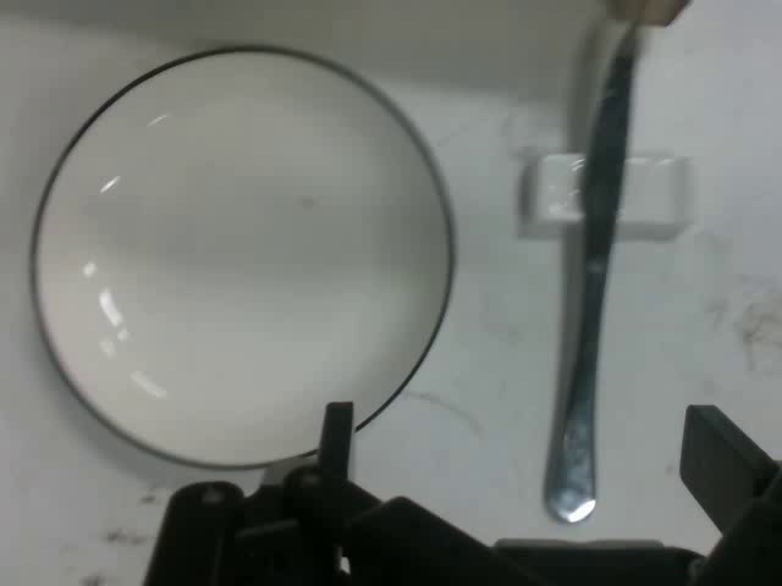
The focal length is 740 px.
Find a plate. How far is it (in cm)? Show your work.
Location: (242, 243)
Edge pixels: (38, 307), (446, 205)
Apparent size = sqrt((446 - 38)**2 + (307 - 205)**2) = 421 px
Real size ~ 18.1 cm
Distance from the camera = focal length * real size / apparent size = 740 * 18.1 / 421 = 31.8 cm
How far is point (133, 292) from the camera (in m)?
0.332
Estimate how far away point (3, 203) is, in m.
0.340
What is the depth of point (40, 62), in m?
0.348
